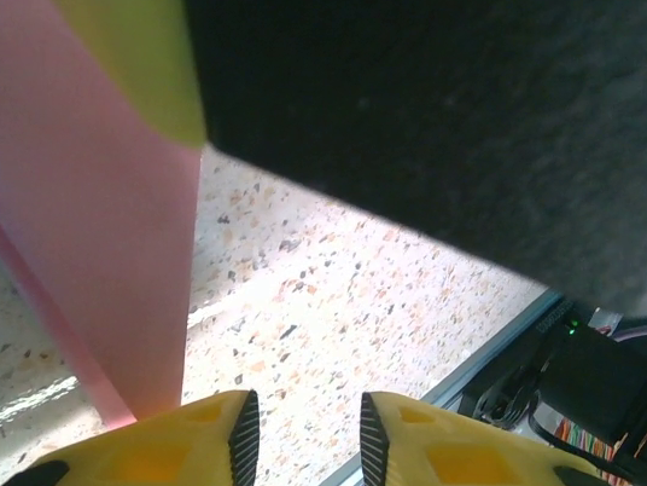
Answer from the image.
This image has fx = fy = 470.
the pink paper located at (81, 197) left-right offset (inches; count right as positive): -1.4
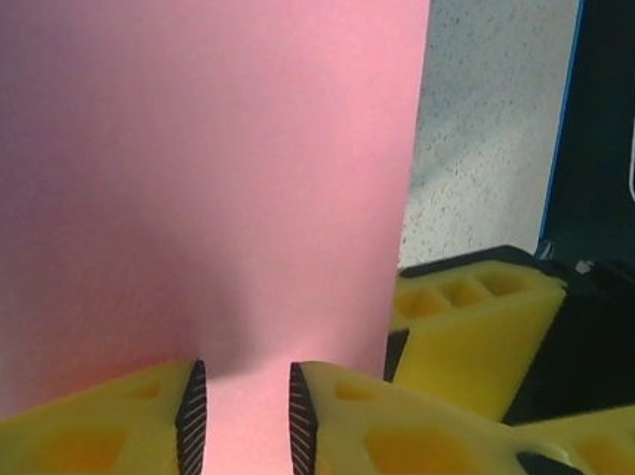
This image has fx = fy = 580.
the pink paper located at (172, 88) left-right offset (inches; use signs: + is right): -0.4
